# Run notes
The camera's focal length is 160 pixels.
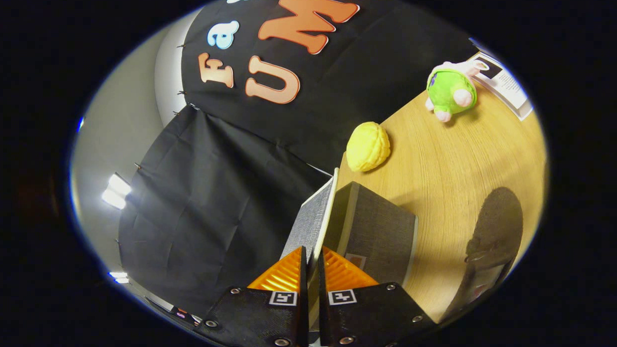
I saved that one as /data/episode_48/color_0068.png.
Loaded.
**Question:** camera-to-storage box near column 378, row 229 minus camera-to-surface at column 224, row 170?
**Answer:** -0.737 m

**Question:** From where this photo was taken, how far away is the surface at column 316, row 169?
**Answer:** 1.090 m

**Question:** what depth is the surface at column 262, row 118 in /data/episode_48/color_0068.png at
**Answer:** 0.953 m

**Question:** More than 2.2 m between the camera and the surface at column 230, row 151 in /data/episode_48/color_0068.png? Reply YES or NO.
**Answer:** NO

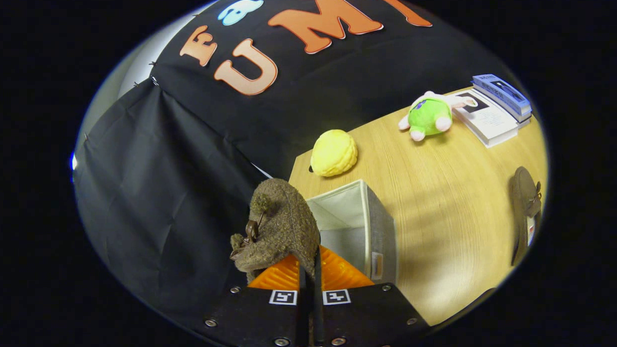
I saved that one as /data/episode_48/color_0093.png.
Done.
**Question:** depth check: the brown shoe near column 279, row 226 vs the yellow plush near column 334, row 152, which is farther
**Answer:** the yellow plush

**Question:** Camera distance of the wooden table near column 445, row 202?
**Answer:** 0.243 m

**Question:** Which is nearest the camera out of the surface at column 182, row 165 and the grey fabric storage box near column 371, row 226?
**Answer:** the grey fabric storage box near column 371, row 226

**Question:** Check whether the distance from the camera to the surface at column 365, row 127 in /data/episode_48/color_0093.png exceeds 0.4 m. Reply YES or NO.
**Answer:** YES

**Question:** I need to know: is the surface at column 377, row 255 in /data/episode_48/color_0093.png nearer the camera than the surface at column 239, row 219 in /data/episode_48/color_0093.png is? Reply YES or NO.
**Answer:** YES

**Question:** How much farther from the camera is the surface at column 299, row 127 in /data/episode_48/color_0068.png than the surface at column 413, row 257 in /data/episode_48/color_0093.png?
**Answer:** 0.692 m

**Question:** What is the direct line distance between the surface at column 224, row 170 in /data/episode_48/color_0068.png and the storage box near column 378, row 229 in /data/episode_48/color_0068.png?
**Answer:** 0.981 m

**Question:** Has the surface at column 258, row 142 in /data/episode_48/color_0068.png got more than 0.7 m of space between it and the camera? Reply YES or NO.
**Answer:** YES

